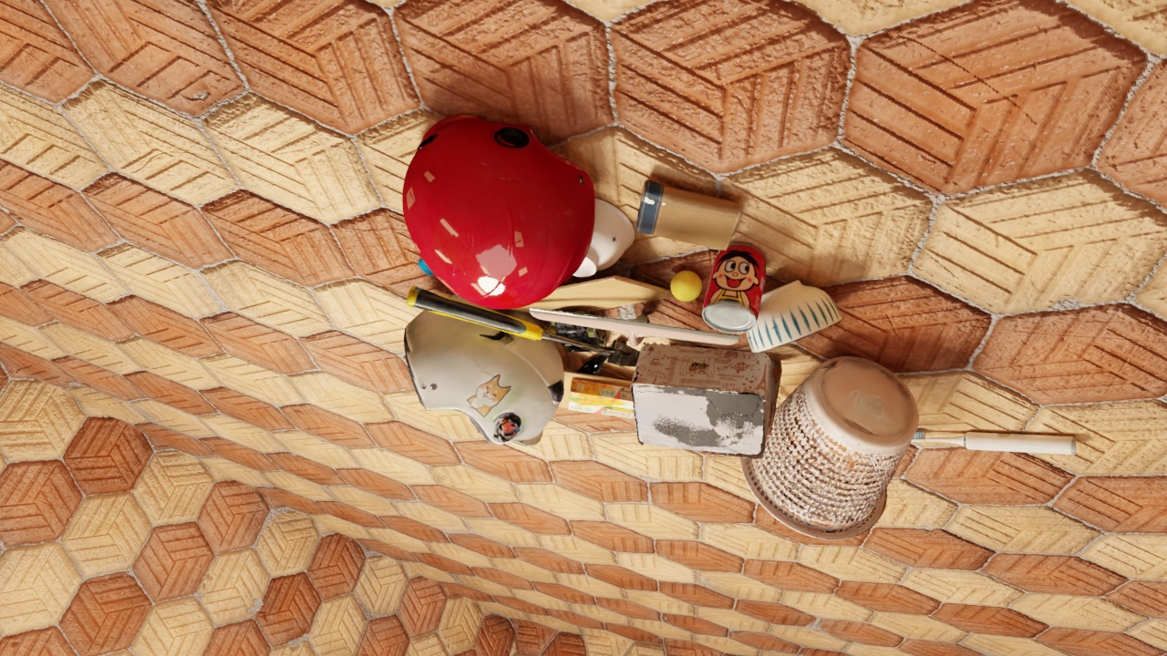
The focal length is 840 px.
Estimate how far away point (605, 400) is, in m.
1.374
